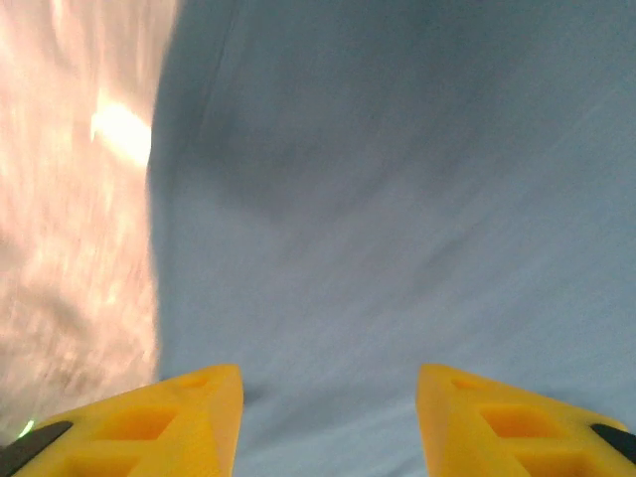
Determine whether the gripper is lined up with the cloth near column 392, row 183 to a tolerance of 0.9 inches. Nope.
Tell me the along-axis distance from the gripper's tips to the cloth. Answer in a sentence. Counting only the direction the gripper points, the cloth is ahead of the jaw tips by 2.0 inches.
